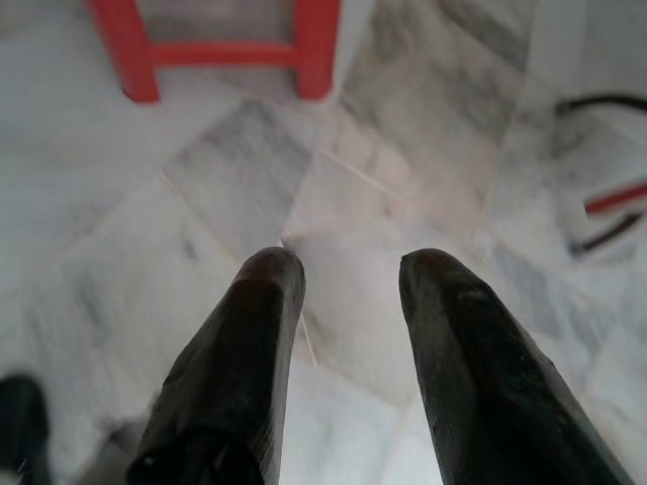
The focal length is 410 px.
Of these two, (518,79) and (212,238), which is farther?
(518,79)

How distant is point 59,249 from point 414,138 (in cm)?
61.3

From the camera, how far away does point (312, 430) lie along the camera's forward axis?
65.0cm

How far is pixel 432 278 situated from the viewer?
82mm

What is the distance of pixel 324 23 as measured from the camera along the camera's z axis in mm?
525

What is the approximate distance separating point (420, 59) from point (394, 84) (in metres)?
0.079

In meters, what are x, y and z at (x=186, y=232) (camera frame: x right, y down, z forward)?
(-0.217, -0.004, 0.656)

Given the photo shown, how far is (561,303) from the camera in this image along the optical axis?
75.2 cm

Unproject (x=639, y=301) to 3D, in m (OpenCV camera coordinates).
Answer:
(0.609, 0.128, 0.780)

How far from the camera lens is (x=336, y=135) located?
28.00 inches

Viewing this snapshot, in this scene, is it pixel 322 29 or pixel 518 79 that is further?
pixel 518 79

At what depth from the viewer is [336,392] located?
66.2 cm

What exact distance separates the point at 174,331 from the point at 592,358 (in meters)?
0.745

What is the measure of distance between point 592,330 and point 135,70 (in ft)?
2.933

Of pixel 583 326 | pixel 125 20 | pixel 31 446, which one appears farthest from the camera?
pixel 583 326

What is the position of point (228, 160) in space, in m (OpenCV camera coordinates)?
(-0.155, -0.125, 0.679)

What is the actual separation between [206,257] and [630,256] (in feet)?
2.618

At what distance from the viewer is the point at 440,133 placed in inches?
29.56

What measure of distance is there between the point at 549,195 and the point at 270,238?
0.543 meters

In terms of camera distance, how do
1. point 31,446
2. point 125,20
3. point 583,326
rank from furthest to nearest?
point 583,326 → point 31,446 → point 125,20

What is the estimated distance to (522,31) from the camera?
0.824 metres

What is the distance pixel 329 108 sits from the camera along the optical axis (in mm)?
715

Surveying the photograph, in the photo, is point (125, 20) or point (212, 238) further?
point (212, 238)
